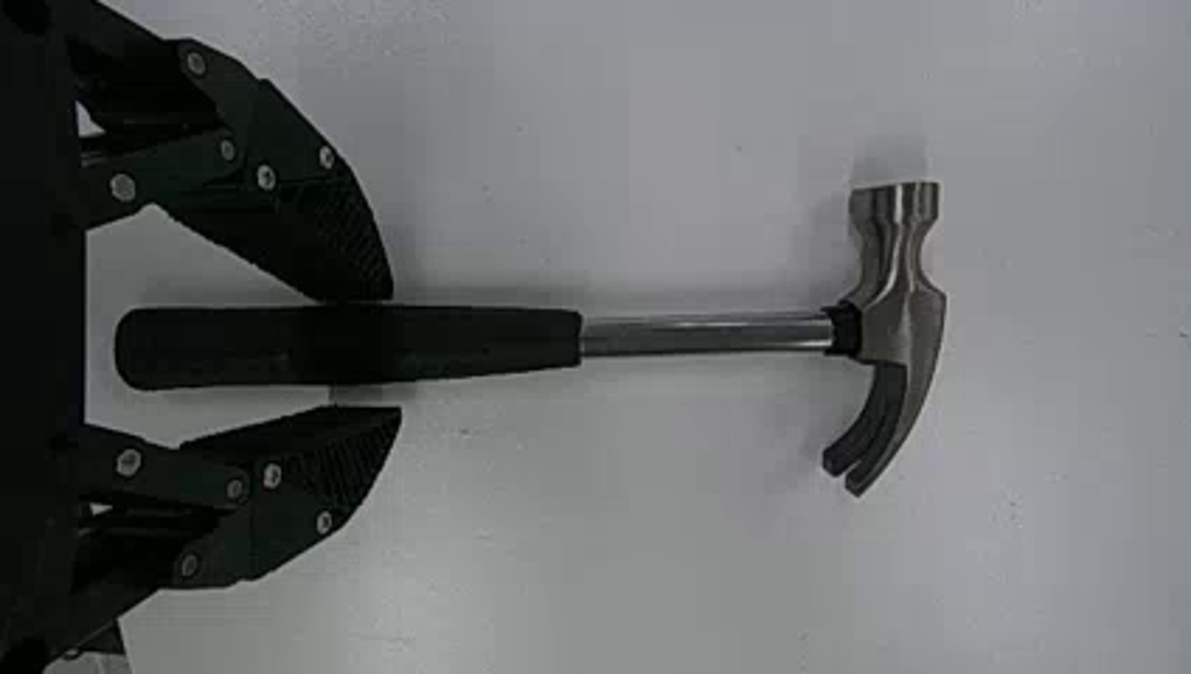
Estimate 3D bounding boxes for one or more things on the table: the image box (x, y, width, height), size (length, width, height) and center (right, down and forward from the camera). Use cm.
- black handled claw hammer: [118, 183, 829, 311], [24.0, 9.4, 2.1], [-1.2, 1.4, 18.9] cm

